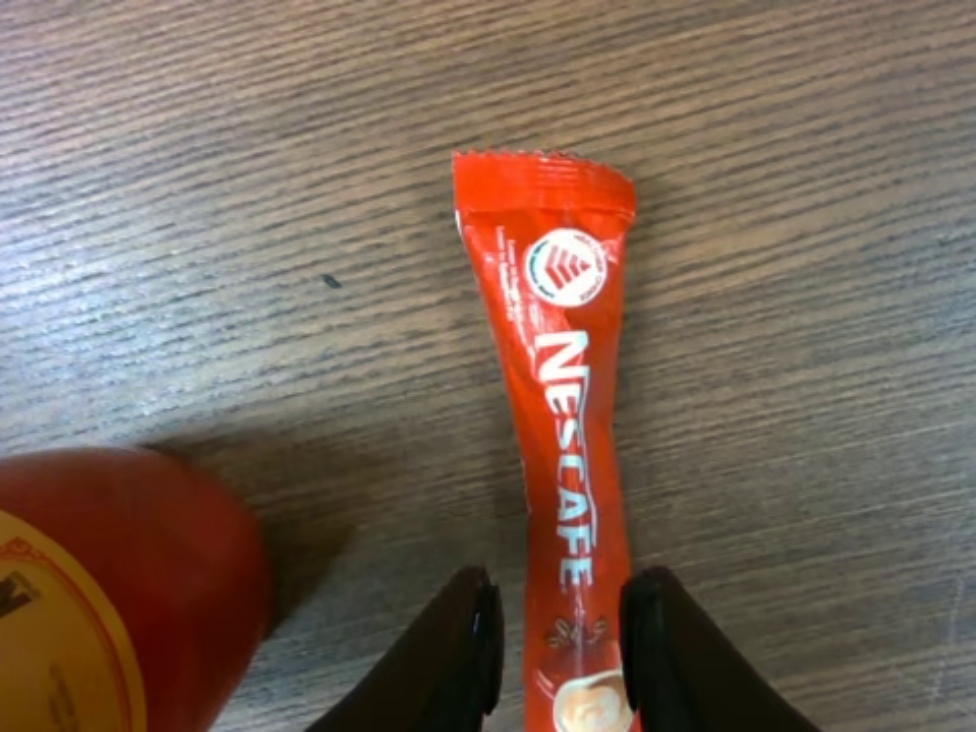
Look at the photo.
Q: A pointer held at the bottle located at (59, 590) should indicate the red Nescafe stick sachet located at (564, 387). Which way in the image does it aim horizontally, left or right?
A: right
Q: Suppose the bottle located at (59, 590) and the red Nescafe stick sachet located at (564, 387) swapped spots. In the image, which side of the red Nescafe stick sachet located at (564, 387) would the bottle located at (59, 590) then be on: right or left?
A: right
